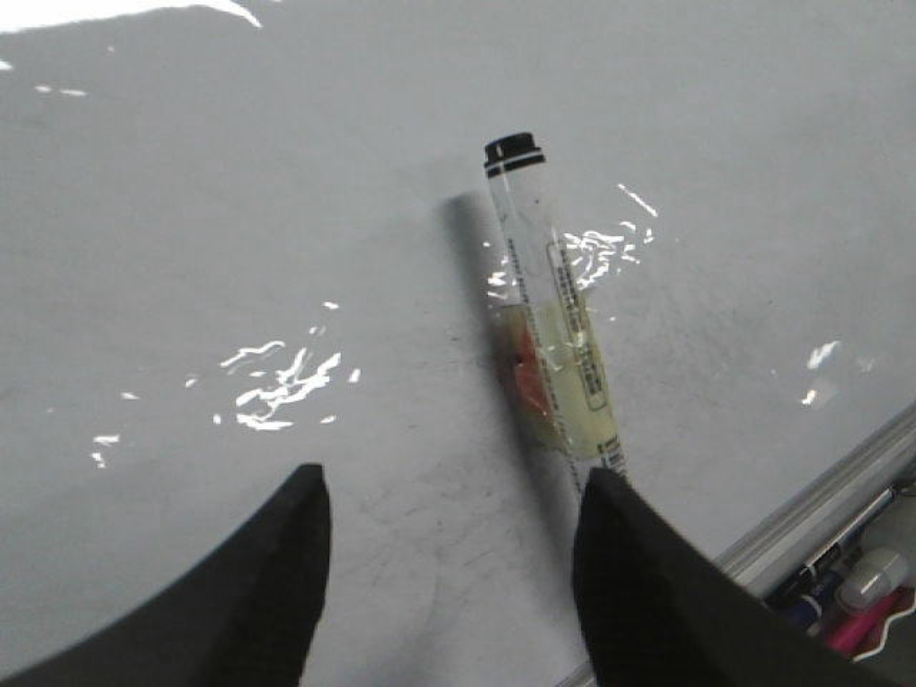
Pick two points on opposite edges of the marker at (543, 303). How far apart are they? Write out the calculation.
Actual span: about 8.5 cm
Endpoints: (506, 137), (579, 458)
Apparent span = sqrt((579 - 506)^2 + (458 - 137)^2) = 329 px
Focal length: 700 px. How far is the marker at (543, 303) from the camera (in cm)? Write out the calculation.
Distance from the camera = focal length * actual span / apparent span = 700 * 8.5 / 329 = 18.1 cm
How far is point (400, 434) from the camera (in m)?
0.181
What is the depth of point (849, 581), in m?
0.400
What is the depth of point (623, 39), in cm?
23.7
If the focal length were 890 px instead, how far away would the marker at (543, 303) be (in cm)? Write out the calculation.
Distance from the camera = focal length * actual span / apparent span = 890 * 8.5 / 329 = 23.0 cm
